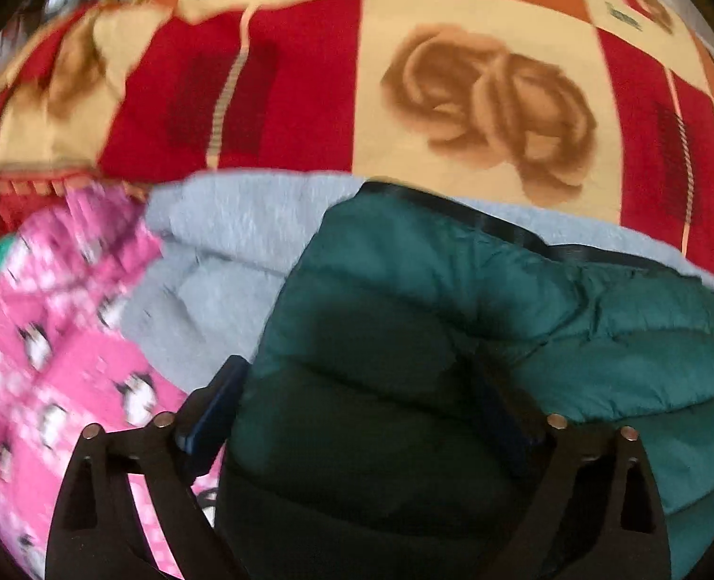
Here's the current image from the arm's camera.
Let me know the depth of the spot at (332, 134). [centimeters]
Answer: About 22.9 cm
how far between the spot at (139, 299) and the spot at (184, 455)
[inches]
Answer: About 7.1 in
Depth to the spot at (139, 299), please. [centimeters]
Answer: About 18.4 cm
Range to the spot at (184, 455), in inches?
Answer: About 2.4 in
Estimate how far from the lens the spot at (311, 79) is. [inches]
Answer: About 8.6 in
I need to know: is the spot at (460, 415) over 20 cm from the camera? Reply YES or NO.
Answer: NO
